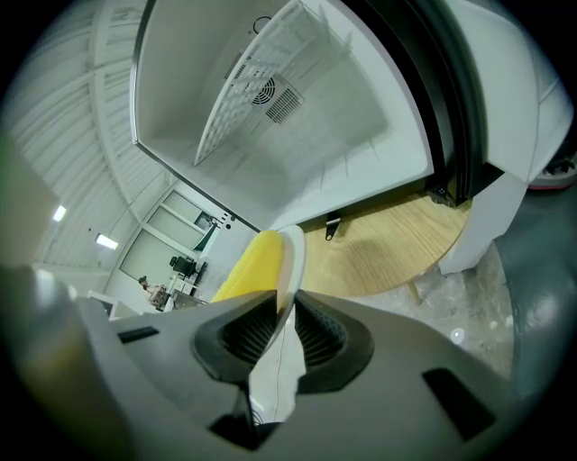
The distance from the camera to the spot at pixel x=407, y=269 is 5.5 in.
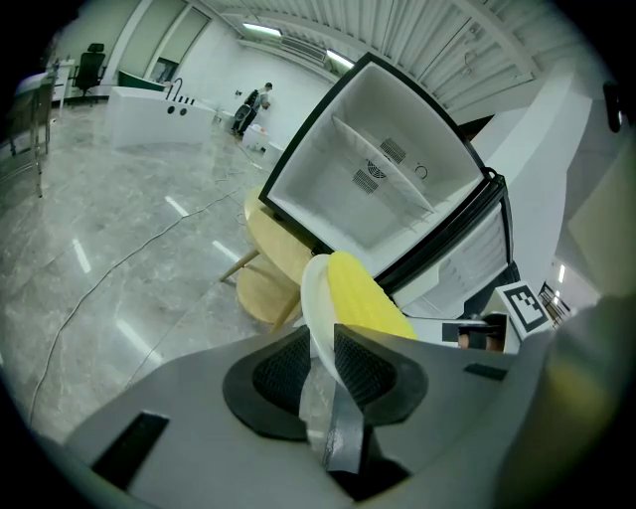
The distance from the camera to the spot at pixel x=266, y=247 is 12.6 in.
